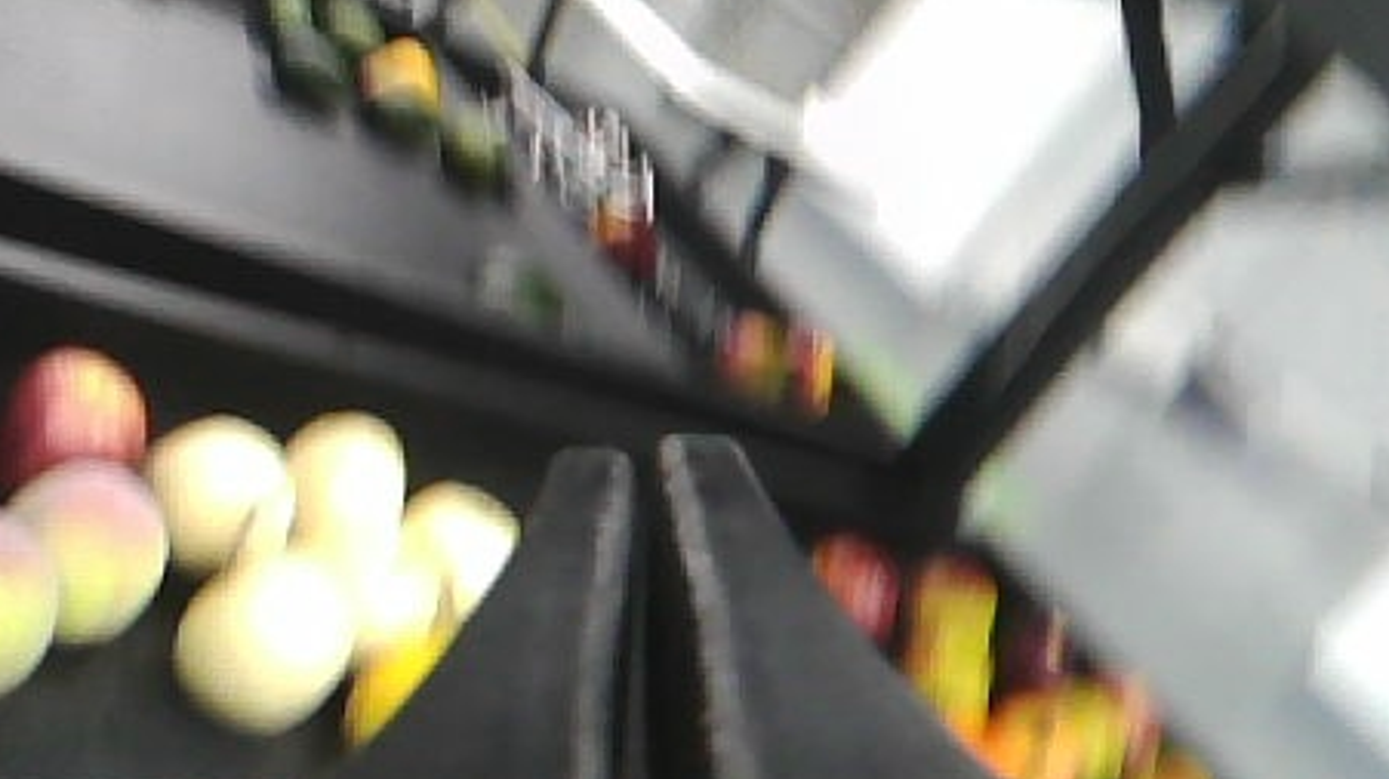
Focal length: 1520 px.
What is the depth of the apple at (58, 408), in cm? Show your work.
Real size ≈ 5.6 cm
Opposite edges: (45, 354), (70, 456)
Size in the image = √((70 - 45)² + (456 - 354)²) = 105 px
Distance from the camera = focal length × real size / size in the image = 1520 × 5.6 / 105 = 81.1 cm
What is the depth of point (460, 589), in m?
0.844
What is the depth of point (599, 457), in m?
0.123
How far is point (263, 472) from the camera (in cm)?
80.6
